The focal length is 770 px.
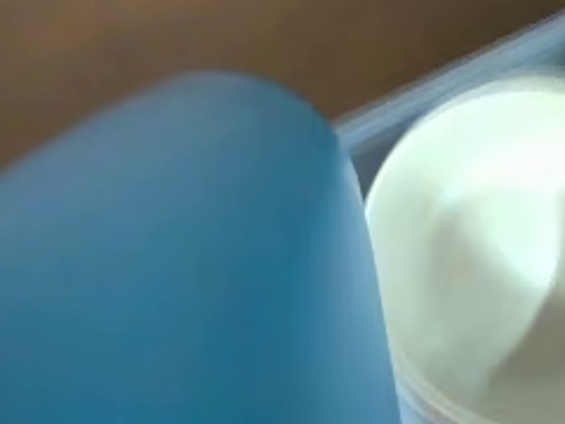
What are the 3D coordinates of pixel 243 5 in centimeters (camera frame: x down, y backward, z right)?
(-12.3, -48.1, -2.1)

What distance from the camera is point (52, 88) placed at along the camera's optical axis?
0.49m

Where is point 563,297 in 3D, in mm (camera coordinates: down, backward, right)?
(46, -388, 149)

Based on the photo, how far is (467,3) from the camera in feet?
1.50

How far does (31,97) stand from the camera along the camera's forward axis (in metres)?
0.49

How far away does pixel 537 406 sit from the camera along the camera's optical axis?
0.35 meters

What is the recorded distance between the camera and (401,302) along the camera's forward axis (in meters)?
0.37

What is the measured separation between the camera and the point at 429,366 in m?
0.36

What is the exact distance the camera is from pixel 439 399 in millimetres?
331

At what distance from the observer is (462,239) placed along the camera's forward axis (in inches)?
15.82

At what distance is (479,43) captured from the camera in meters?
0.45
